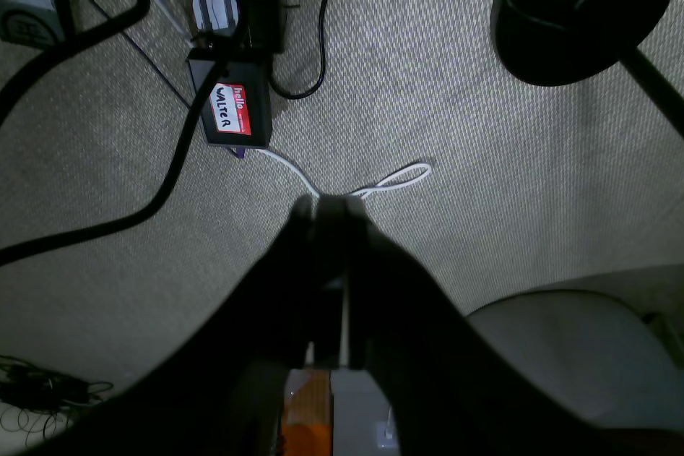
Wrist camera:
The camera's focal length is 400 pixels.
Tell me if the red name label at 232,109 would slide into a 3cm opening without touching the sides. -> No
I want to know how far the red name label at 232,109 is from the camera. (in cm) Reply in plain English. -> 54.8cm from the camera.
